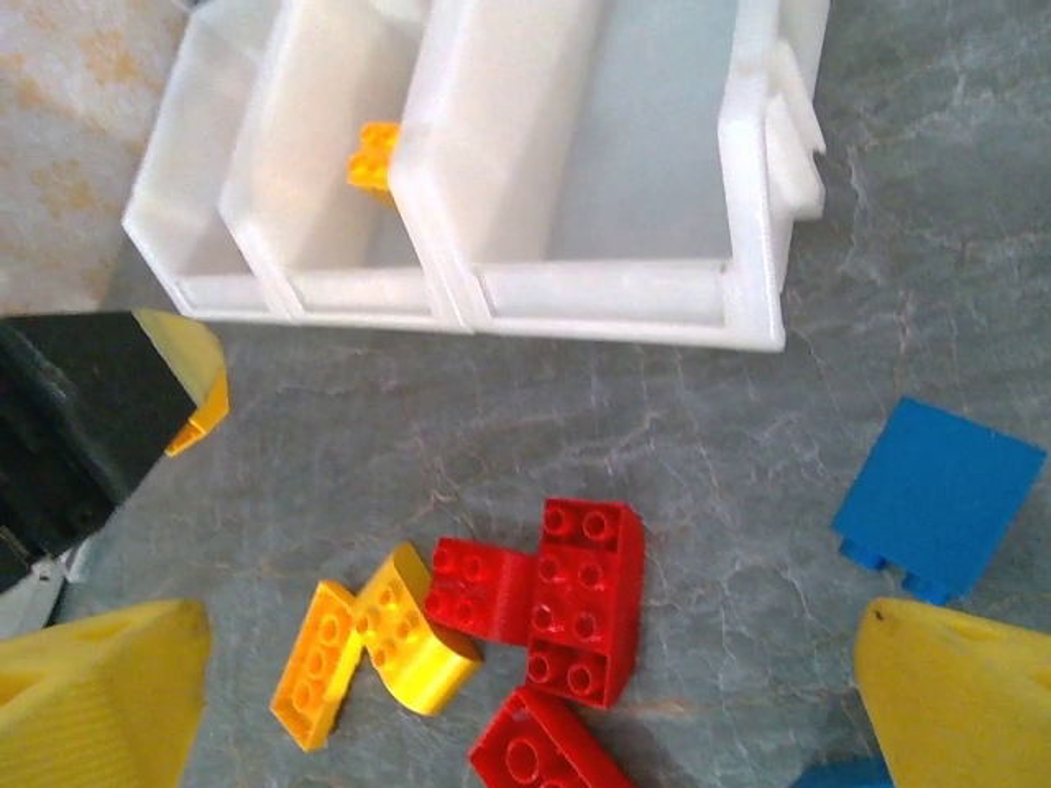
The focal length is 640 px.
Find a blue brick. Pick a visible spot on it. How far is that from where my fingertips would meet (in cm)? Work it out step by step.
Where the fingertips would meet: at (534, 629), depth ≈ 9.3 cm
Blue brick: at (936, 496), depth ≈ 15.1 cm
Ahead = object depth - fingertip depth = 15.1 - 9.3 = 5.8 cm
Right of the fingertips ≈ 9.6 cm
Down from the fingertips ≈ -0.9 cm
Straight-line distance = sqrt(ahead^2 + right^2 + down^2) = sqrt(5.8^2 + 9.6^2 + (-0.9)^2) = 11.3 cm
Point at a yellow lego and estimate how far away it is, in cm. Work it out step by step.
Location: (421, 657)
Edges: (374, 574), (449, 698)
Size in pixels = sqrt((449 - 374)^2 + (698 - 574)^2) = 145 px
Actual size ≈ 5.8 cm
Distance from the camera = focal length * actual size / size in pixels = 640 * 5.8 / 145 = 25.6 cm
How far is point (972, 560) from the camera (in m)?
0.14
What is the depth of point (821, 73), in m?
0.23
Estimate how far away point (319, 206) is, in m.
0.32
